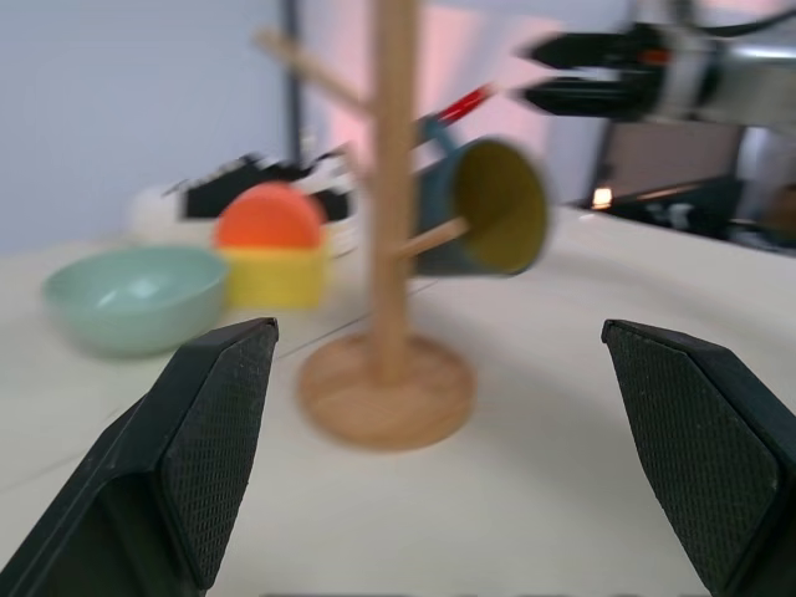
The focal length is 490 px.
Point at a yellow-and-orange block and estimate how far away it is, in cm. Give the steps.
Location: (269, 233)
Opposite edges: (215, 245), (326, 245)
Size in pixels = 326 - 215 = 111 px
Real size: about 10.2 cm
Distance from the camera = focal length * real size / size in pixels = 490 * 10.2 / 111 = 45.0 cm
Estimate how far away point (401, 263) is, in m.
0.293
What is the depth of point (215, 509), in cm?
7.0
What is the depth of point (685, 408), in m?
0.074
